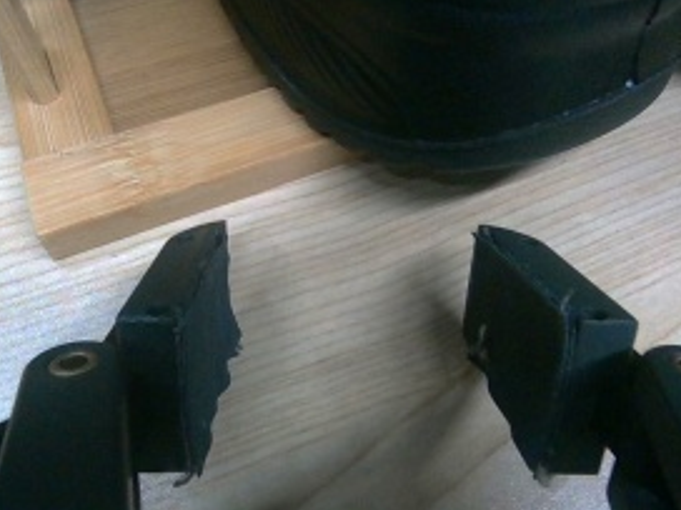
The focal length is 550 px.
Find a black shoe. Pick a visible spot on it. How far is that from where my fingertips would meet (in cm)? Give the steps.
Where the fingertips would meet: pixel (346, 288), depth ≈ 11.4 cm
Black shoe: pixel (469, 53), depth ≈ 8.7 cm
Ahead = object depth − fingertip depth = 8.7 − 11.4 = -2.7 cm
Right of the fingertips ≈ 1.7 cm
Down from the fingertips ≈ -3.9 cm
Straight-line distance = √(ahead² + right² + down²) = √((-2.7)² + 1.7² + (-3.9)²) = 5.0 cm
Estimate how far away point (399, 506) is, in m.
0.09
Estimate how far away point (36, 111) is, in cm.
12.3
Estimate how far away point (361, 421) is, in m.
0.10
